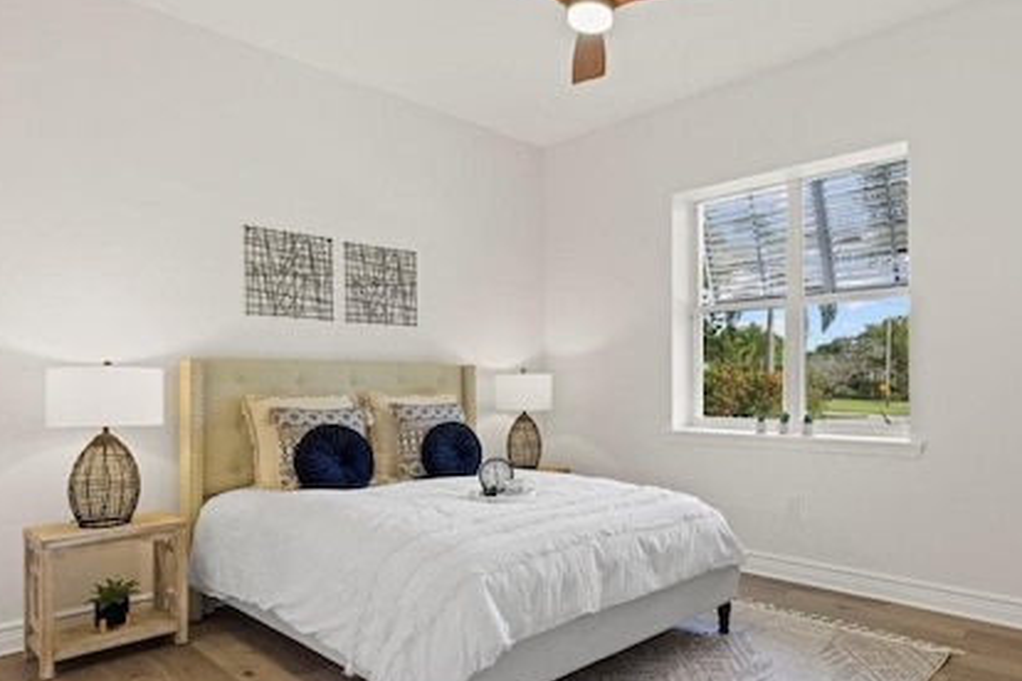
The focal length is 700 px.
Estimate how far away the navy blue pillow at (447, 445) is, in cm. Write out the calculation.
Opposite edges: (419, 451), (482, 451)
Physical span: about 33.4 cm
Apparent span = 482 - 419 = 63 px
Depth = focal length * physical span / apparent span = 700 * 33.4 / 63 = 371.1 cm
